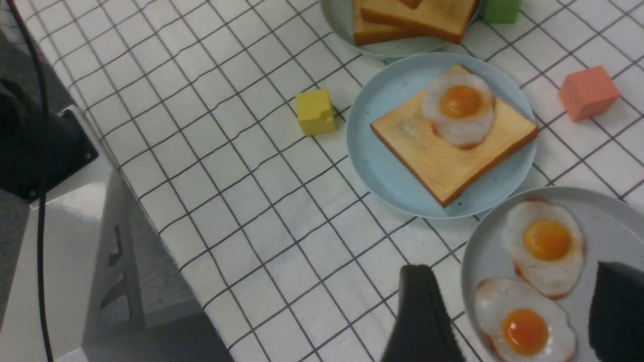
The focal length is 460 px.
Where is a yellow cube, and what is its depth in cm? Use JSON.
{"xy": [316, 118], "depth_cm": 47.4}
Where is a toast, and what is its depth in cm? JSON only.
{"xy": [439, 18], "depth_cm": 48.8}
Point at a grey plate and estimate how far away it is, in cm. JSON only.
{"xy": [611, 222], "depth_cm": 42.0}
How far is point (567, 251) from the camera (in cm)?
41.2
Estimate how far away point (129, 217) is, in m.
0.557
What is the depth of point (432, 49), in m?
0.499
